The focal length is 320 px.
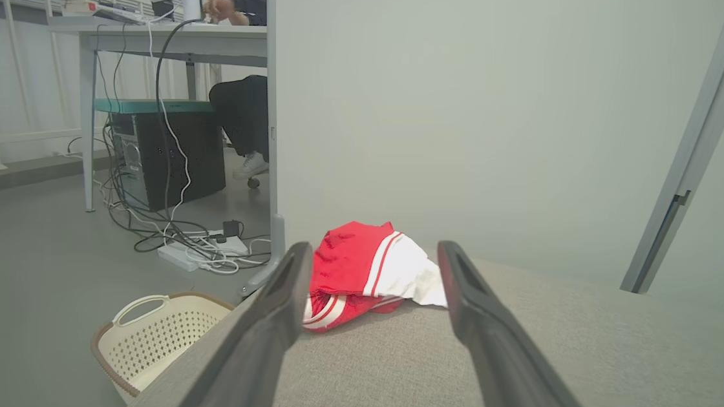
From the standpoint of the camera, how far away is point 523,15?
0.658m

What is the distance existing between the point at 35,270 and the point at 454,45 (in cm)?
145.3

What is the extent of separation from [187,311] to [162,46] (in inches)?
33.17

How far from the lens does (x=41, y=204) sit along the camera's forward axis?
159.1 cm

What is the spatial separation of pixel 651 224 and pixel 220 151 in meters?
2.037

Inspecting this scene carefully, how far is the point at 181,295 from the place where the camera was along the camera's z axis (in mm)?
735

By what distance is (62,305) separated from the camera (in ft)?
2.929

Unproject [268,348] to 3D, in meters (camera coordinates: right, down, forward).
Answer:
(-0.021, 0.033, 0.070)

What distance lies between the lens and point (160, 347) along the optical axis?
2.336 feet

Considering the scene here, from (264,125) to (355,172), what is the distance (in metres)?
1.083

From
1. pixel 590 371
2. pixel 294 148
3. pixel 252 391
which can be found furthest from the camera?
pixel 294 148

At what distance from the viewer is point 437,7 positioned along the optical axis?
2.342 feet

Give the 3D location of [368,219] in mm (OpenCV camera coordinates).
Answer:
(21, 46, 902)

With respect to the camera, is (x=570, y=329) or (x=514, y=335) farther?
(x=570, y=329)

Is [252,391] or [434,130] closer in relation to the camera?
[252,391]

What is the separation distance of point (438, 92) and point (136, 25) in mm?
1027

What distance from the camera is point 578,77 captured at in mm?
646

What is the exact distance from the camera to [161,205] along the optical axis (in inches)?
64.04

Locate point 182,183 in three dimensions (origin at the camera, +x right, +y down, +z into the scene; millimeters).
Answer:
(-945, -102, 1738)

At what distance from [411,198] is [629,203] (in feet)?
1.637

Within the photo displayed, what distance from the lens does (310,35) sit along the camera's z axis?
833 mm

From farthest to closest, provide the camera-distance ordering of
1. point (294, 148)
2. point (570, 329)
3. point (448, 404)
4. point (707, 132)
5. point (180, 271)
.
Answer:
point (180, 271)
point (294, 148)
point (707, 132)
point (570, 329)
point (448, 404)

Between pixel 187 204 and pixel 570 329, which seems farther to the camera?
pixel 187 204
